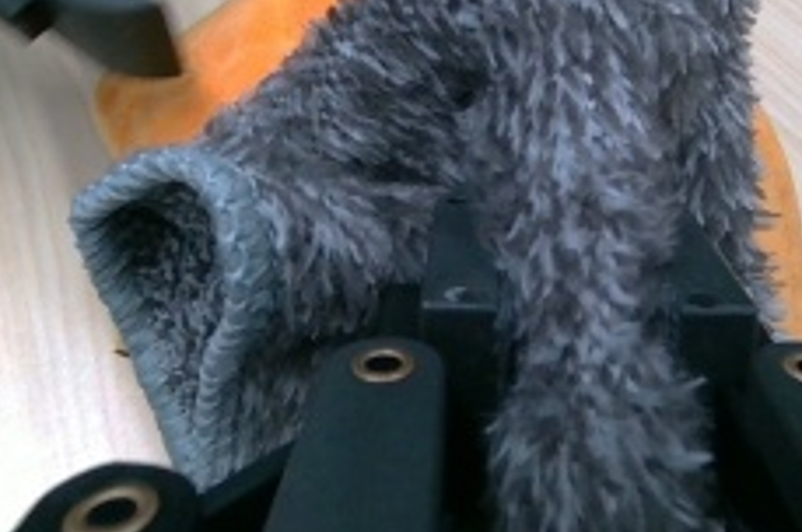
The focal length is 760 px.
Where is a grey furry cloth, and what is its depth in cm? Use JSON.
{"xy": [523, 75], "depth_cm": 8.8}
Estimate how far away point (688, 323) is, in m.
0.07
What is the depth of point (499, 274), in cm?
8.1
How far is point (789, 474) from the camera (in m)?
0.06
